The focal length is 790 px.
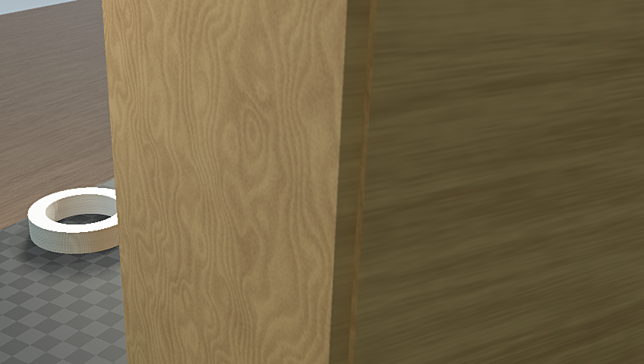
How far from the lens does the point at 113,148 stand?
0.504 metres

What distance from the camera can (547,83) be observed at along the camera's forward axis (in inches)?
11.06

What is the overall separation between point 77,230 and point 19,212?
2148 millimetres

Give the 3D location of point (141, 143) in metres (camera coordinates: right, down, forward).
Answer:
(-0.101, -0.022, 0.446)

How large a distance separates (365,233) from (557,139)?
0.281 feet

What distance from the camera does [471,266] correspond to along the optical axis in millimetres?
296

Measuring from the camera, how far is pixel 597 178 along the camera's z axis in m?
0.314

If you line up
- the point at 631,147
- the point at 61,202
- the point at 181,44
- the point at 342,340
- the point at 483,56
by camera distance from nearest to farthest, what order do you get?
the point at 483,56 < the point at 342,340 < the point at 631,147 < the point at 181,44 < the point at 61,202

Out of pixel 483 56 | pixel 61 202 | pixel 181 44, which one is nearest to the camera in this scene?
pixel 483 56

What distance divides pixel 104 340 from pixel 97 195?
0.247m

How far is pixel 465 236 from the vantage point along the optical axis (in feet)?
0.947

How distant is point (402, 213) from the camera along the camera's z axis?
269mm

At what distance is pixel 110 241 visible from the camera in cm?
80.2

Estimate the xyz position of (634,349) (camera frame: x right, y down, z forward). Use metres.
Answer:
(0.148, 0.079, 0.375)

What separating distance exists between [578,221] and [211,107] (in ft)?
0.524

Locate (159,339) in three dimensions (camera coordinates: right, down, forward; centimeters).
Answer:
(-9.9, 9.6, 48.3)

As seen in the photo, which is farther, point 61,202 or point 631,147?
point 61,202

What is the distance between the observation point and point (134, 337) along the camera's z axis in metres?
0.539

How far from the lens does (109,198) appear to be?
0.863m

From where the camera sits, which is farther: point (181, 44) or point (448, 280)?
point (181, 44)

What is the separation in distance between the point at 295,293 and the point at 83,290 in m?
0.483

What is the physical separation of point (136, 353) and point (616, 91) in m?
0.372
